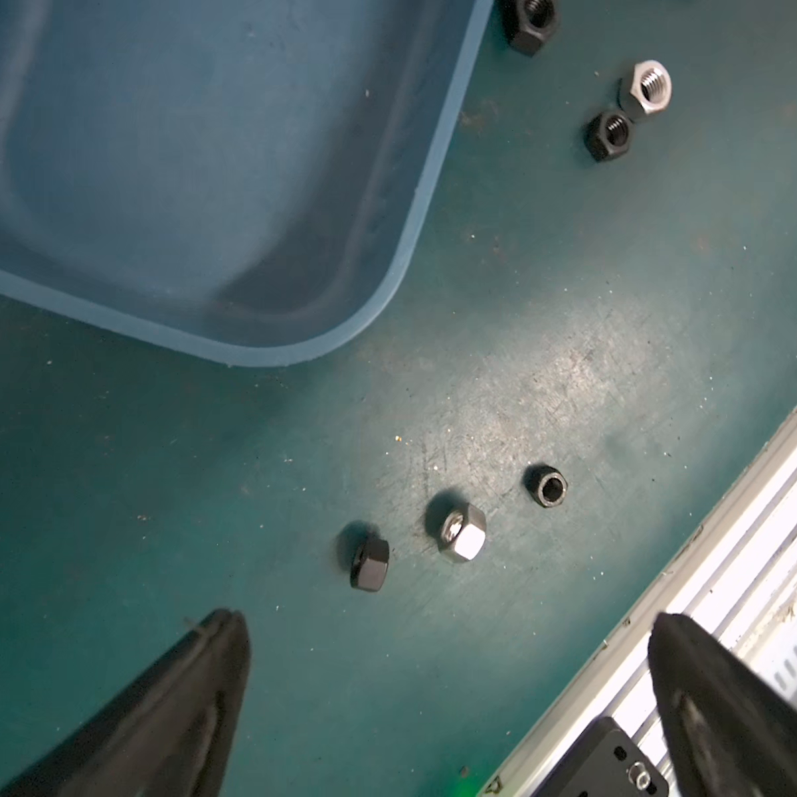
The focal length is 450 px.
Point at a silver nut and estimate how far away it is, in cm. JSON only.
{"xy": [649, 87], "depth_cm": 24.0}
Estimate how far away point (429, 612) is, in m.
0.227
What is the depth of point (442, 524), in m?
0.224
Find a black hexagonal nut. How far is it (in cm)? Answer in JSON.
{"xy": [529, 31], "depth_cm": 20.9}
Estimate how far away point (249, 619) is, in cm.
20.1
